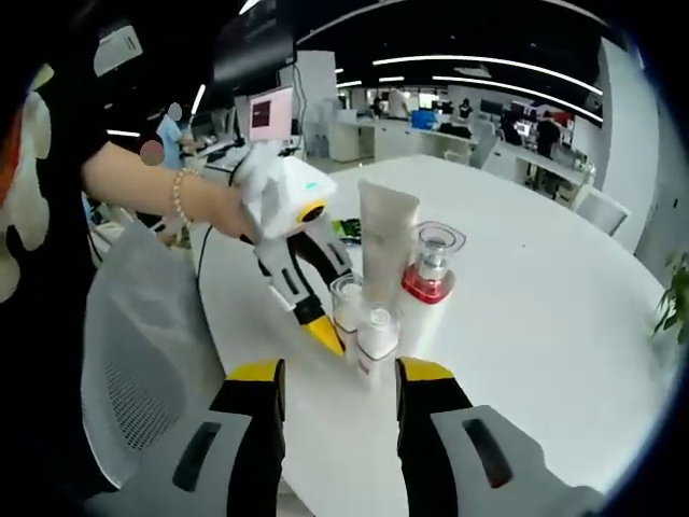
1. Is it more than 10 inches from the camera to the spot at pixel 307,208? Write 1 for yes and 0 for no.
0
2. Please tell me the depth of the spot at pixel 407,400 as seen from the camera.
I'd estimate 2.9 inches.
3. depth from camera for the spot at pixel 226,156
The camera is 32.0 inches from the spot at pixel 226,156.
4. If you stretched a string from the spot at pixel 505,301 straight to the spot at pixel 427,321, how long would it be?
They're about 9.0 inches apart.
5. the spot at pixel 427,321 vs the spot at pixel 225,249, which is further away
The spot at pixel 225,249, it's more distant.
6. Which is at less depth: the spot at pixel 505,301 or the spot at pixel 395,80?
The spot at pixel 505,301 is in front.
